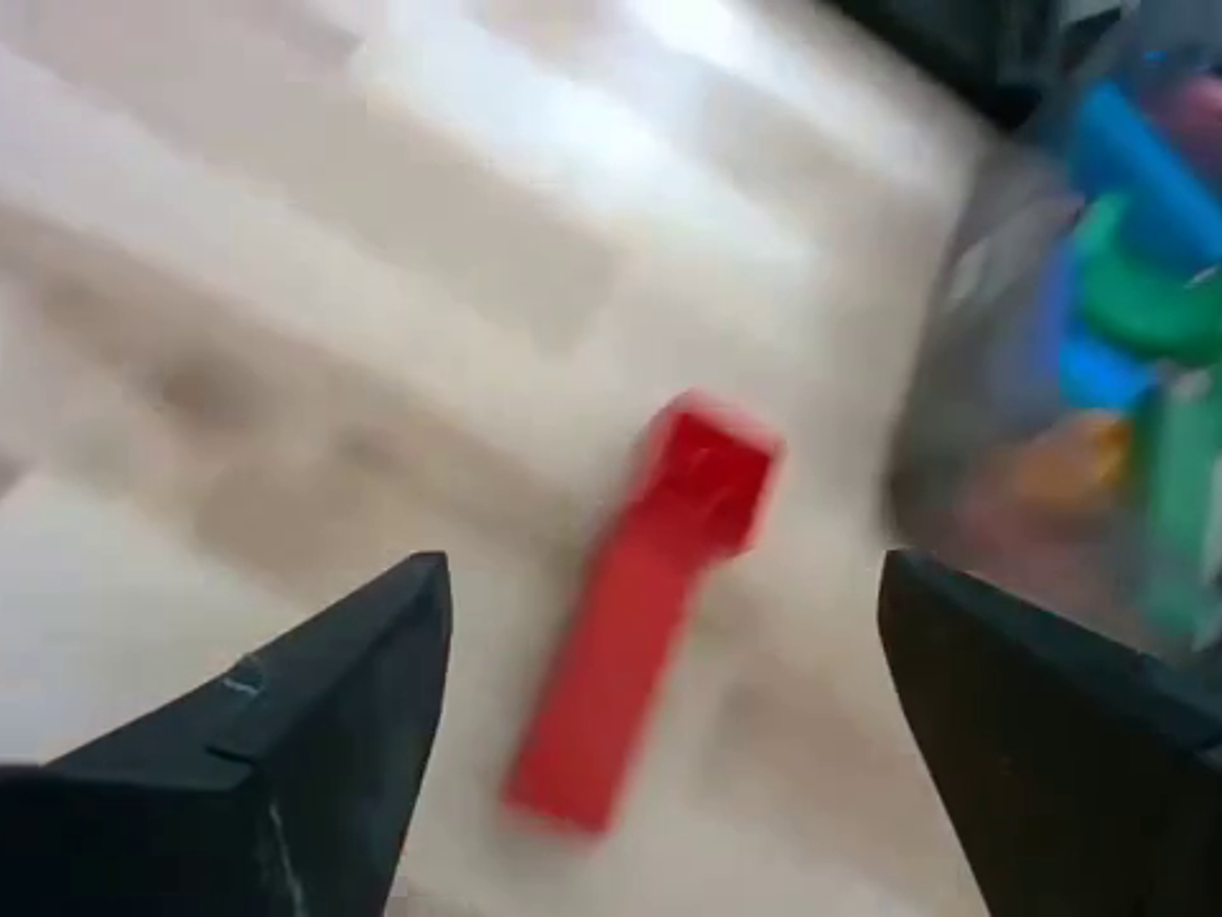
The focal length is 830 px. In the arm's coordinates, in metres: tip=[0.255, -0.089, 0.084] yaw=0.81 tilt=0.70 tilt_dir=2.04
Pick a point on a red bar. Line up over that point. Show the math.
Red bar: at (637, 612)
Where the gripper would land: (532, 645)
Gap right in the image ≈ 0.024 m
Gap up in the image ≈ 0.009 m
Image right, in the arm's axes = (cos(yaw), sin(yaw)) = (cos(0.81), sin(0.81)) = (0.689, 0.724)
Image up, in the arm's axes = (-sin(yaw), cos(yaw)) = (-0.724, 0.689)
Move = gap right * image right + gap up * image up = 0.024 * (0.689, 0.724) + 0.009 * (-0.724, 0.689) = (0.010, 0.024) m
Target = tip + move = (0.255, -0.089) + (0.010, 0.024) = (0.265, -0.065) m
Distance to move = sqrt(0.010^2 + 0.024^2) = 0.026 m
Lined up to begin with (within 0.02 m)? 0.026 >= 0.02, so no
